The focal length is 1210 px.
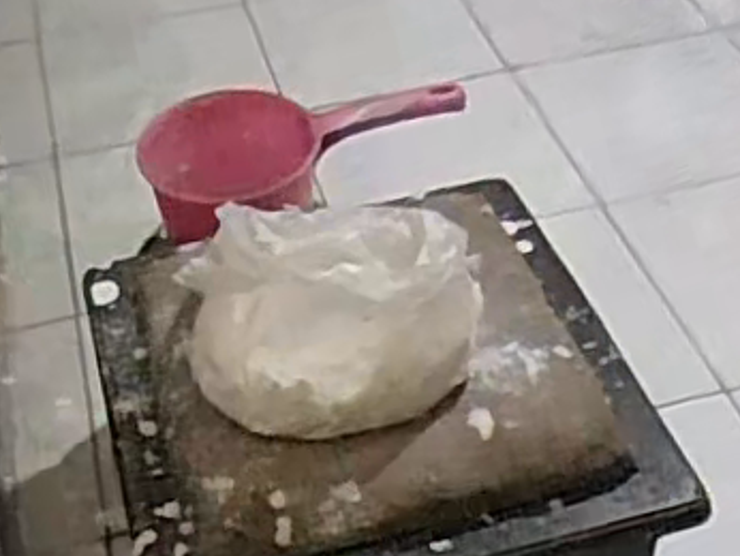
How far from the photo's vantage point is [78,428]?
1129mm

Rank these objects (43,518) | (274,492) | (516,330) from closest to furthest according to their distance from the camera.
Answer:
(274,492) < (516,330) < (43,518)

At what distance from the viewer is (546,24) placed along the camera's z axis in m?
1.724

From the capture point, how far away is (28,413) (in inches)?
44.47

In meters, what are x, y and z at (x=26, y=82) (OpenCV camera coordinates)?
(-0.469, -0.266, 1.635)

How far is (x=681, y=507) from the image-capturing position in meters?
0.626

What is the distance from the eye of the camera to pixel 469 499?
61.1cm

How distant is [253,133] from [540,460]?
1.636 feet

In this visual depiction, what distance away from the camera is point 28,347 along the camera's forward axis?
118.2 cm

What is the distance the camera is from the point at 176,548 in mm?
608

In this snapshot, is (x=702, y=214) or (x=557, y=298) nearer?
(x=557, y=298)

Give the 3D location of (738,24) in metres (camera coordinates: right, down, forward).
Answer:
(0.470, -0.323, 1.571)

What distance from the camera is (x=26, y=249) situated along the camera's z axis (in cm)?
132.3

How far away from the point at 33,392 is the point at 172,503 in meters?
0.566

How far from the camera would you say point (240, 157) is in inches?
40.97

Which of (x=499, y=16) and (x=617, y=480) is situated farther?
(x=499, y=16)

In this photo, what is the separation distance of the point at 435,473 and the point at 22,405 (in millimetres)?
641

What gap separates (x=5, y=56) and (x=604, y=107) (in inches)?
30.72

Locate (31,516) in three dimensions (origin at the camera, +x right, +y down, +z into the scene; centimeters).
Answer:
(-29.4, 20.7, 102.8)

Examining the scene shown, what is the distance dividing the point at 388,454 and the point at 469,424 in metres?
0.045

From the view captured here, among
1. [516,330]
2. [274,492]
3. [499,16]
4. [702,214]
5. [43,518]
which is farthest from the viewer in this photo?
[499,16]

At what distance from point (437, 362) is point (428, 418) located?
0.029 meters

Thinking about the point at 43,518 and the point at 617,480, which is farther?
the point at 43,518
